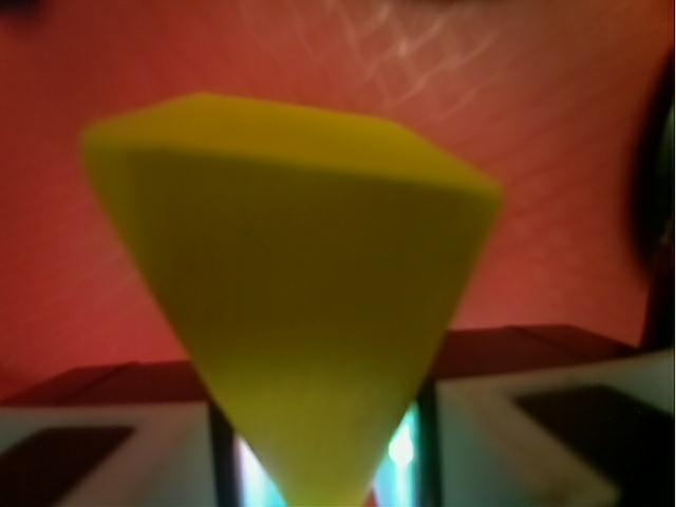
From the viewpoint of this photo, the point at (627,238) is 3.6 in away.
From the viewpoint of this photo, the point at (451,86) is 3.2 in away.
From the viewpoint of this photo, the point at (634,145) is 3.2 in away.
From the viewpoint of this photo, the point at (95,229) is 4.0 in away.
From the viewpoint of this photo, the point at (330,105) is 3.3 in away.
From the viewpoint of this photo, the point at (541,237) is 3.7 in away.
